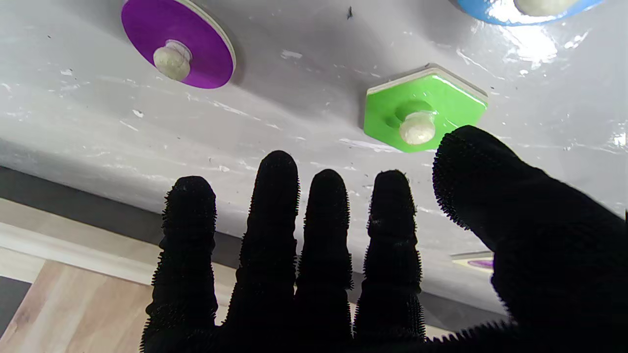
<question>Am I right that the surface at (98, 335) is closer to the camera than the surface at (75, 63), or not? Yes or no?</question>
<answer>no</answer>
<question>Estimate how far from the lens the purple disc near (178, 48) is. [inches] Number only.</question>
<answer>4.1</answer>
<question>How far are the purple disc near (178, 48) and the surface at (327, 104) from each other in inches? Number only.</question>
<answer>2.5</answer>
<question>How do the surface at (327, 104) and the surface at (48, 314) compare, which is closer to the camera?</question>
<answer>surface at (327, 104)</answer>
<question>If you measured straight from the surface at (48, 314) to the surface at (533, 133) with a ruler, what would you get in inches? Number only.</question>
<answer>22.6</answer>
